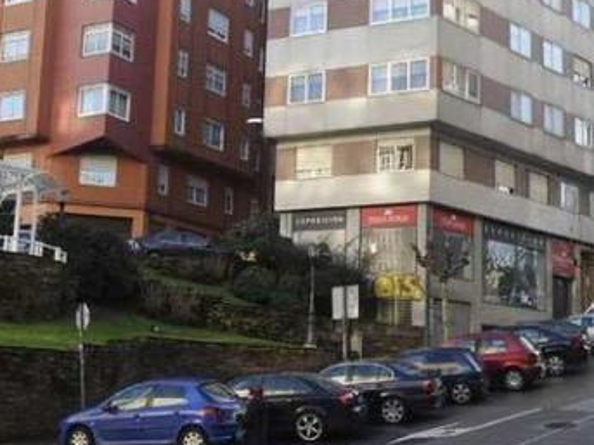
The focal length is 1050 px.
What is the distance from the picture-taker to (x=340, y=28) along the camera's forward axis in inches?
1731

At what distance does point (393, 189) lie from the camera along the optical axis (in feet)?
137

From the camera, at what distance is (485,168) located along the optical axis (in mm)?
44619

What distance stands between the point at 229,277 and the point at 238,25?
22488 mm

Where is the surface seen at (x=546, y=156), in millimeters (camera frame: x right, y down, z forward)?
(11299, -2982, 47520)

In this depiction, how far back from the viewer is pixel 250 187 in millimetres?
56763

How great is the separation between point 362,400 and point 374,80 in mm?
23010

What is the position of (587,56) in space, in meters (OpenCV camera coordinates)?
(14.59, -8.33, 52.51)

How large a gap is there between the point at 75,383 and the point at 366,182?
20.7m

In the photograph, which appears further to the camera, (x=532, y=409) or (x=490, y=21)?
(x=490, y=21)

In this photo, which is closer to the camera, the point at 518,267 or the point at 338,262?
the point at 338,262

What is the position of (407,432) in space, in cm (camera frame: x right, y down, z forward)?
(227, 427, 2151)

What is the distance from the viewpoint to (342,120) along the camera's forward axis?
141 ft

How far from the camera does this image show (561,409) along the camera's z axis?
23582 mm

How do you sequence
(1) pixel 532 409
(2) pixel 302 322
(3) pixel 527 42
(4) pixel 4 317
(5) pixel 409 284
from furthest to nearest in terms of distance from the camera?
(3) pixel 527 42 → (5) pixel 409 284 → (2) pixel 302 322 → (4) pixel 4 317 → (1) pixel 532 409

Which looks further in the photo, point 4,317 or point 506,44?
point 506,44

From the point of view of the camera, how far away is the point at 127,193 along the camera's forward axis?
4799 centimetres

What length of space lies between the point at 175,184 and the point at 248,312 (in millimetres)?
18067

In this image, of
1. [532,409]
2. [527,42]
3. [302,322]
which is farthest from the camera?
[527,42]

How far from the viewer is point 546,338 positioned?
30318 millimetres

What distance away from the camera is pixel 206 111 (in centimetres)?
5283

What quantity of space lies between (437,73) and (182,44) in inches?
597

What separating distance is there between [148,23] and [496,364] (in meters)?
28.8
